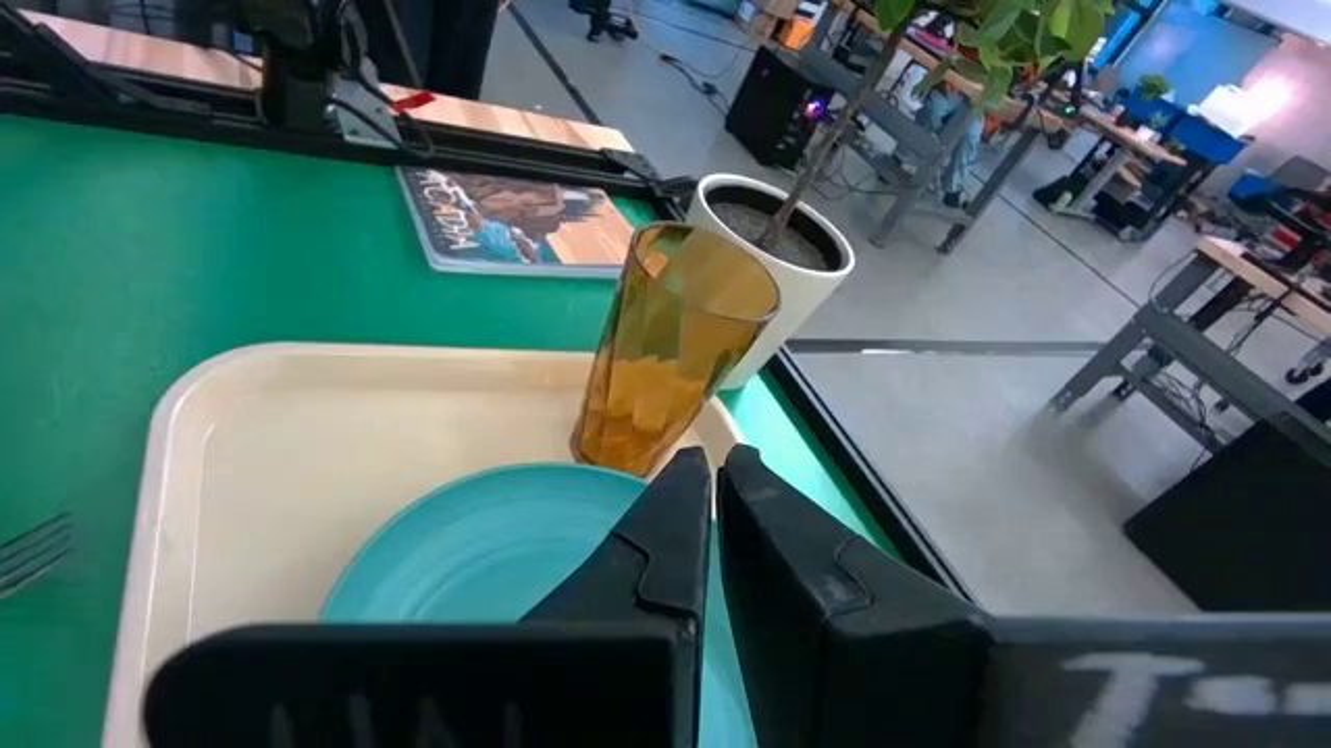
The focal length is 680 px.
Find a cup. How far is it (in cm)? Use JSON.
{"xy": [718, 281], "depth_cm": 39.9}
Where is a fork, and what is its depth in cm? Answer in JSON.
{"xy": [34, 551], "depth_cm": 28.6}
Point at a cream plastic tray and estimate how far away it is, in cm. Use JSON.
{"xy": [306, 435], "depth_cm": 37.5}
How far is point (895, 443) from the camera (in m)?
2.073
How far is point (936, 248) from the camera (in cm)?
349.6
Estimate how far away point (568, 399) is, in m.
0.474
